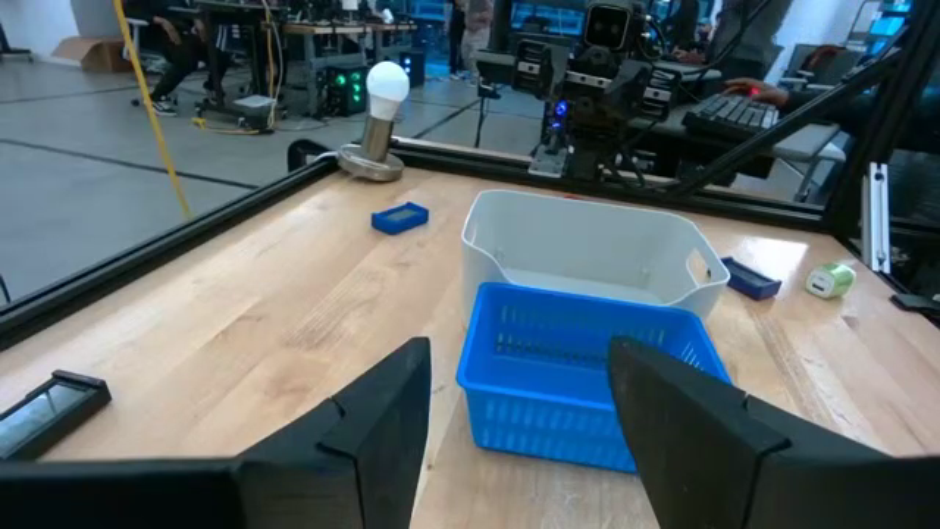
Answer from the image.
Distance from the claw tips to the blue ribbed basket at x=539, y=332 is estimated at 23.7 cm.
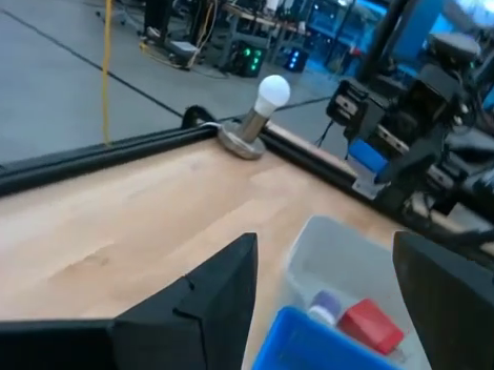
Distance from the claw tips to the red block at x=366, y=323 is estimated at 28.1 cm.
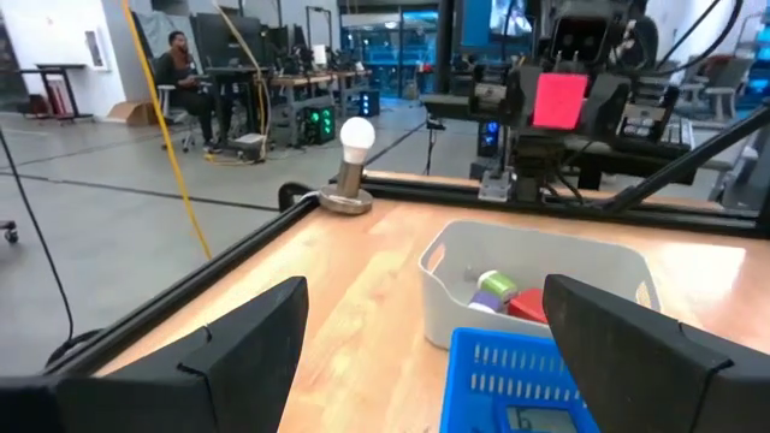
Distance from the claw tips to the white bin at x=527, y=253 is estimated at 34.1 cm.
